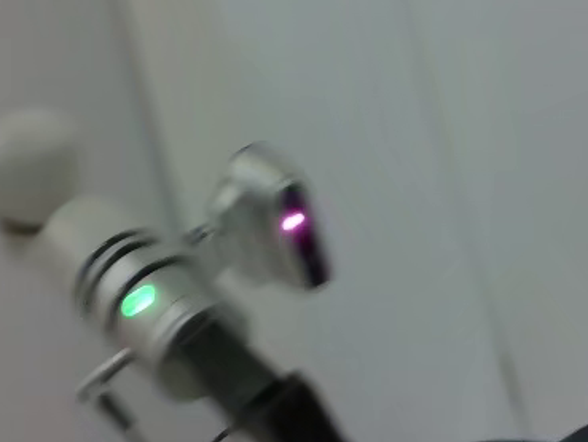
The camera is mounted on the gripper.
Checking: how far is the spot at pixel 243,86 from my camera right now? approx. 1036 millimetres
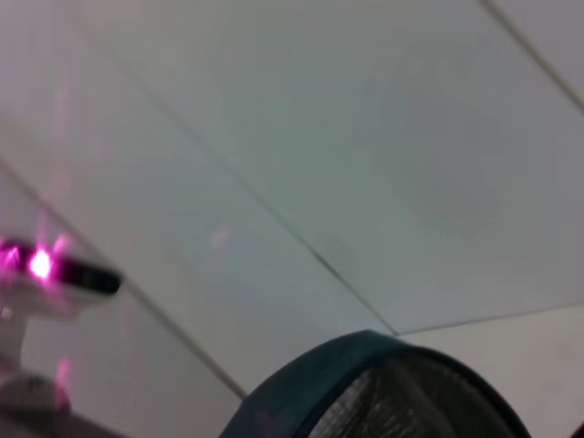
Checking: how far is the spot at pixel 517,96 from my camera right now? approx. 353 millimetres
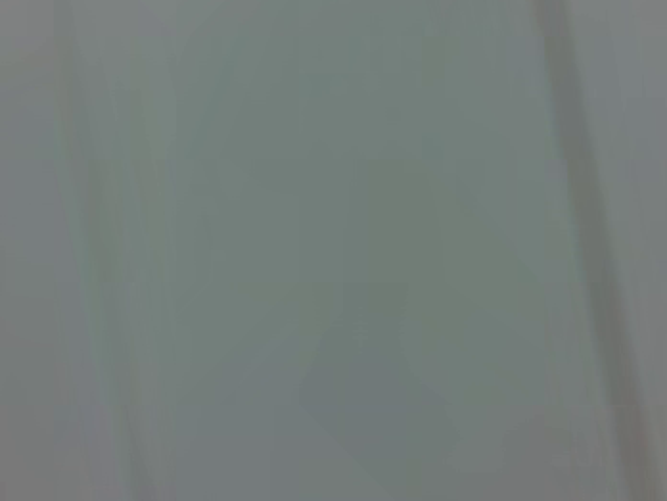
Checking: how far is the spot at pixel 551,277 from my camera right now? approx. 483 millimetres
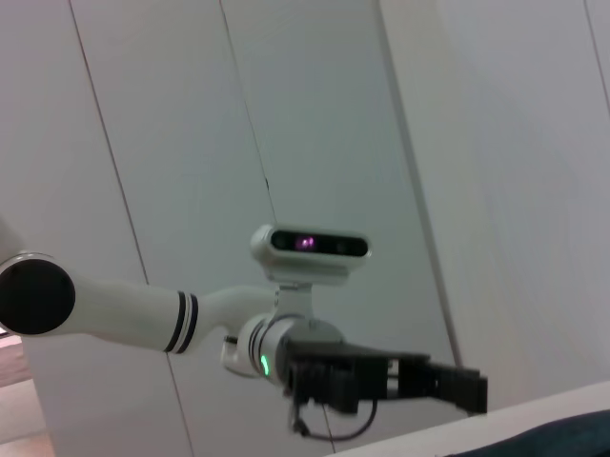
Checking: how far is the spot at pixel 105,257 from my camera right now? approx. 1276 millimetres
